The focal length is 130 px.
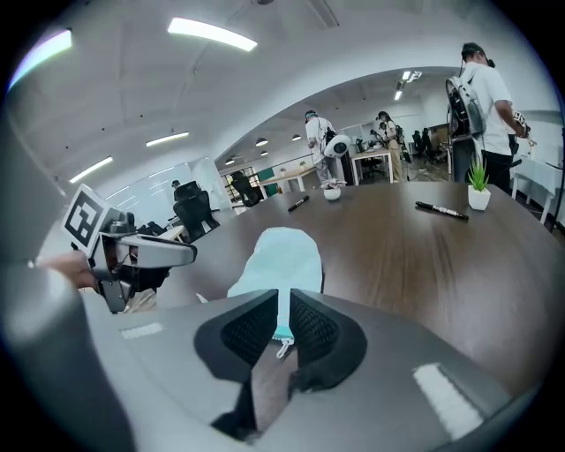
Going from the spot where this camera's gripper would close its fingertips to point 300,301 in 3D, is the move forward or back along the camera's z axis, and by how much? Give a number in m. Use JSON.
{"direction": "back", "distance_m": 0.026}

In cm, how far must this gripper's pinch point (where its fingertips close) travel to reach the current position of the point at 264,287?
9.9

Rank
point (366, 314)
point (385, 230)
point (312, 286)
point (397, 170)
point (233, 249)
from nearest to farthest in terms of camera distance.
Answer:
point (366, 314) < point (312, 286) < point (385, 230) < point (233, 249) < point (397, 170)

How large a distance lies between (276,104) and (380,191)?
3131mm

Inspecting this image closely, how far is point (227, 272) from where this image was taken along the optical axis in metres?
0.28

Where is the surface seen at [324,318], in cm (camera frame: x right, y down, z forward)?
(2.1, 5.1, 6.1)

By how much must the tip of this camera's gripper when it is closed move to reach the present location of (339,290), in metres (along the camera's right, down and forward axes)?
(0.083, 0.040, 0.059)

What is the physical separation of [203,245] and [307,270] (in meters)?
0.47

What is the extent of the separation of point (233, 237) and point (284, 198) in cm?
38.8

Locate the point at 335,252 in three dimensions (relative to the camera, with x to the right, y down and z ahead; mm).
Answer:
(95, 54, 236)

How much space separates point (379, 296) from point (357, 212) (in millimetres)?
252

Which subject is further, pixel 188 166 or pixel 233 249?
pixel 188 166

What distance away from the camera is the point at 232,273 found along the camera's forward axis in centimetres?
27.6

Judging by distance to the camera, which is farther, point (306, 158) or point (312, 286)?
point (306, 158)

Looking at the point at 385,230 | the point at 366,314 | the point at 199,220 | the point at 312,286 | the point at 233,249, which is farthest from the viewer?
the point at 199,220

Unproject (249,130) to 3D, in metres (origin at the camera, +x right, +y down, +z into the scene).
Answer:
(-0.927, -2.444, 3.001)

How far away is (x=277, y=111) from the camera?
239.2 centimetres

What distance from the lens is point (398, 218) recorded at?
25.1 cm

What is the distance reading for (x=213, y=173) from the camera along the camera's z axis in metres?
4.42

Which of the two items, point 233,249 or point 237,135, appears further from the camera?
point 237,135

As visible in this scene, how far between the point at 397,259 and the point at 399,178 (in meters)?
3.03

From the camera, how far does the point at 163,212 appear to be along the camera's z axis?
3.31 metres

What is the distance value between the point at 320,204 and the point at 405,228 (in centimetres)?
29.9

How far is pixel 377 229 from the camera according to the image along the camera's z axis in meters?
0.25

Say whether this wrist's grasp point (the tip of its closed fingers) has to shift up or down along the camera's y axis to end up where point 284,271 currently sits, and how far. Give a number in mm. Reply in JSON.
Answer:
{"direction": "down", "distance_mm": 23}

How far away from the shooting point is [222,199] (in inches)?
186.17

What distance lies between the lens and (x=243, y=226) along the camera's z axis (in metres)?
0.54
